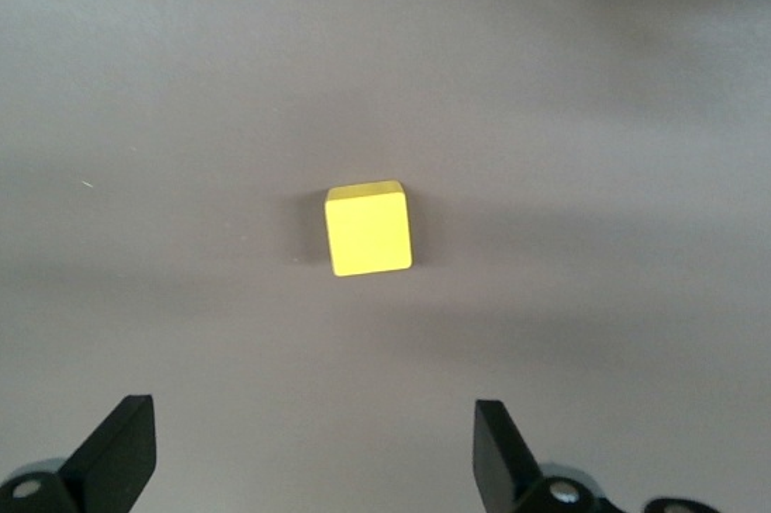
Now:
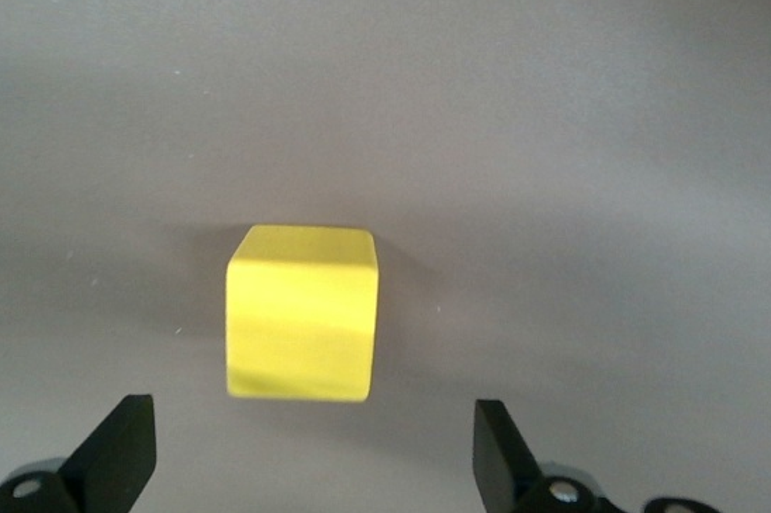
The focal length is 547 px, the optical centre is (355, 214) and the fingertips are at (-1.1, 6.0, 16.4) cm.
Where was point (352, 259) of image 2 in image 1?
[390, 191]
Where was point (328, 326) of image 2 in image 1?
[382, 239]
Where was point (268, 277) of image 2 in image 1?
[345, 206]
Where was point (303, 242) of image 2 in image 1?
[361, 189]
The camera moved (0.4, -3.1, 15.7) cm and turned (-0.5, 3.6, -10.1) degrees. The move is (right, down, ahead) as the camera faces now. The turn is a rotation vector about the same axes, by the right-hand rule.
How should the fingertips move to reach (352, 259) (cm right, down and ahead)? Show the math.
Match in image 1: (390, 191)
Lens distortion: small
With the camera's turn undone = (390, 191) rotated by (0.5, -3.6, 10.1) degrees = (360, 190)
Disparity in y = 190 − 259 = -69 px
Pixels from centre = 190 − 214 = -24 px
Depth = (focal length × move down − pixels from centre × move ahead) ÷ disparity = (547 × (-3.1) − (-24) × 15.7) ÷ (-69) = (-1695.7 − (-376.8)) ÷ (-69) = -1318.9 ÷ (-69) = 19.1 cm
Right of the camera = (x − centre x) × depth ÷ focal length = (352 − 355) × 19.1 ÷ 547 = -0.1 cm
Down from the camera = (y − centre y) × depth ÷ focal length = (259 − 214) × 19.1 ÷ 547 = 1.6 cm
Offset = (right, down, depth) − fingertips = (-0.1, 1.6, 19.1) − (-1.1, 6.0, 16.4) = (1.0, -4.4, 2.7) cm
Would the fingertips close on that exact spot? no
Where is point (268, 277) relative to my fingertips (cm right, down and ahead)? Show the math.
Match in image 1: (345, 206)
Lens distortion: small
With the camera's turn undone = (345, 206) rotated by (0.5, -3.6, 10.1) degrees = (313, 197)
Disparity in y = 197 − 277 = -80 px
Pixels from centre = 197 − 214 = -17 px
Depth = (focal length × move down − pixels from centre × move ahead) ÷ disparity = (547 × (-3.1) − (-17) × 15.7) ÷ (-80) = (-1695.7 − (-266.9)) ÷ (-80) = -1428.8 ÷ (-80) = 17.9 cm
Right of the camera = (x − centre x) × depth ÷ focal length = (268 − 355) × 17.9 ÷ 547 = -2.8 cm
Down from the camera = (y − centre y) × depth ÷ focal length = (277 − 214) × 17.9 ÷ 547 = 2.1 cm
Offset = (right, down, depth) − fingertips = (-2.8, 2.1, 17.9) − (-1.1, 6.0, 16.4) = (-1.7, -3.9, 1.5) cm
Would the fingertips close on that exact spot? no
